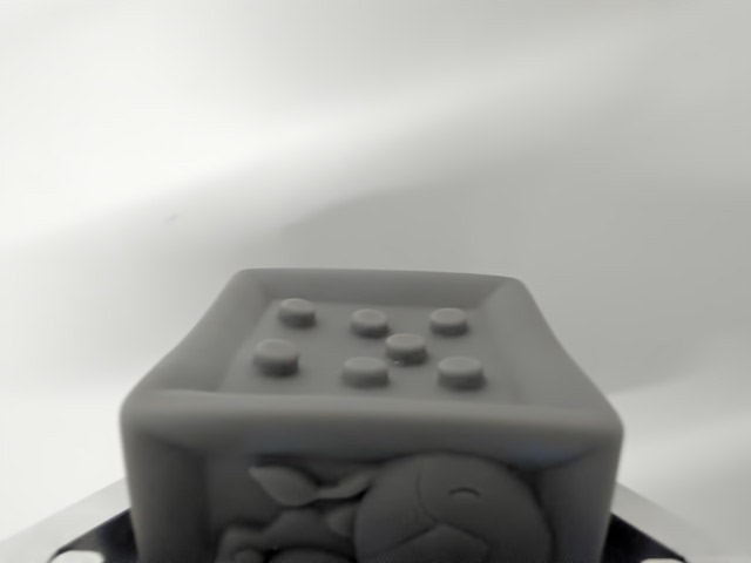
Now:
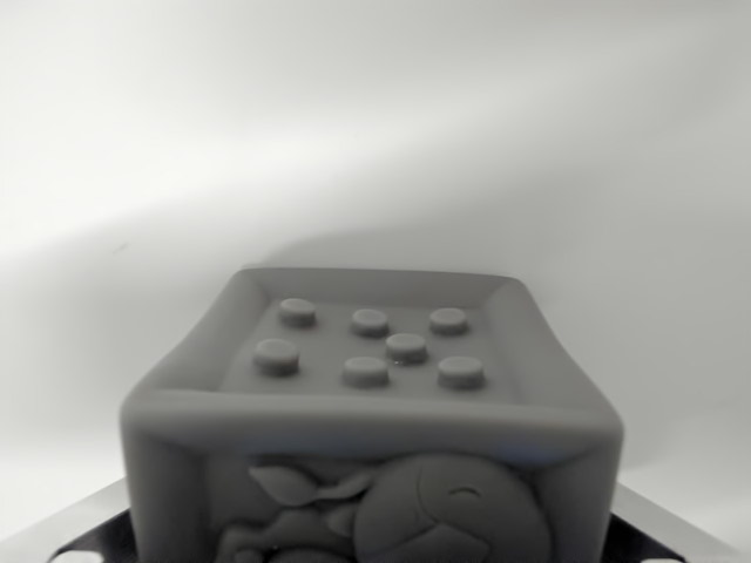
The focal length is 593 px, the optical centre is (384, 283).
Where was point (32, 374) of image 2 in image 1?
[98, 323]
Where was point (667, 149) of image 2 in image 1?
[607, 138]
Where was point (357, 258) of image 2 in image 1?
[361, 227]
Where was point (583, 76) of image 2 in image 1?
[539, 80]
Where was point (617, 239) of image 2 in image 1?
[570, 210]
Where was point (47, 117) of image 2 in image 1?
[116, 114]
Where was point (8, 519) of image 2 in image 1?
[73, 446]
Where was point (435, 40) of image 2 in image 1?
[423, 52]
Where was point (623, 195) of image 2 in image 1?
[573, 174]
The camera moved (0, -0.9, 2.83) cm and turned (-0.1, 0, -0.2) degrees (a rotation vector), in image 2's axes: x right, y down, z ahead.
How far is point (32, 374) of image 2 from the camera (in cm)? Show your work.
In image 1: (98, 323)
Lens distortion: small
With the camera's turn undone = (98, 323) rotated by (0.1, 0, 0.2) degrees = (98, 321)
Disparity in x = 98 - 32 = 66 px
Pixels from centre = 98 - 384 = -286 px
Depth = (focal length × move right - pixels from centre × move ahead) / disparity = (593 × 0 - (-286) × 2.83) / 66 = (0 - (-809.38)) / 66 = 809.38 / 66 = 12.3 cm
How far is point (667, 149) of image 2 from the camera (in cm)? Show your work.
In image 1: (607, 138)
Lens distortion: small
With the camera's turn undone = (607, 138) rotated by (0.1, 0, 0.2) degrees = (608, 138)
Disparity in x = 608 - 667 = -59 px
Pixels from centre = 608 - 384 = 224 px
Depth = (focal length × move right - pixels from centre × move ahead) / disparity = (593 × 0 - 224 × 2.83) / (-59) = (0 - 633.92) / (-59) = -633.92 / (-59) = 10.7 cm
